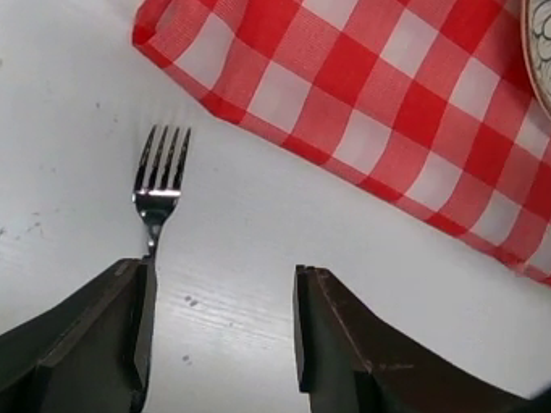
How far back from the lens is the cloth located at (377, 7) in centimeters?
35.8
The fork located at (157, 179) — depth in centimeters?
35.3
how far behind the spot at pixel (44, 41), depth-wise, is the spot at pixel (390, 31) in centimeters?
5.5
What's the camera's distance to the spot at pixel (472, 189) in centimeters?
40.7
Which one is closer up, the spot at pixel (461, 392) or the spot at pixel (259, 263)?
spot at pixel (461, 392)
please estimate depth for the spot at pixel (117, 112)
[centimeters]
33.5
